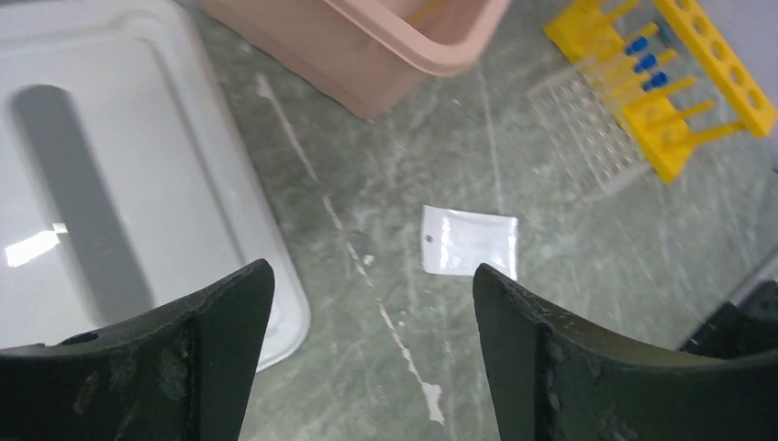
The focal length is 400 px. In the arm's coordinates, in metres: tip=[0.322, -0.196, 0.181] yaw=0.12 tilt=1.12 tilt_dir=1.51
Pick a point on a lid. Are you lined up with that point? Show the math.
Lid: at (136, 216)
Spot straight below the gripper: (304, 286)
Error right in the picture ~ -0.116 m
Error up in the picture ~ 0.043 m
Picture right, in the arm's axes = (cos(yaw), sin(yaw)) = (cos(0.12), sin(0.12)) = (0.993, 0.120)
Picture up, in the arm's axes = (-sin(yaw), cos(yaw)) = (-0.120, 0.993)
Move = error right * picture right + error up * picture up = -0.116 * (0.993, 0.120) + 0.043 * (-0.120, 0.993) = (-0.120, 0.029) m
Target = tip + move = (0.322, -0.196) + (-0.120, 0.029) = (0.202, -0.167) m
Length of the move = sqrt((-0.120)**2 + 0.029**2) = 0.123 m
Lined up (within 0.02 m)? 0.123 >= 0.02, so no
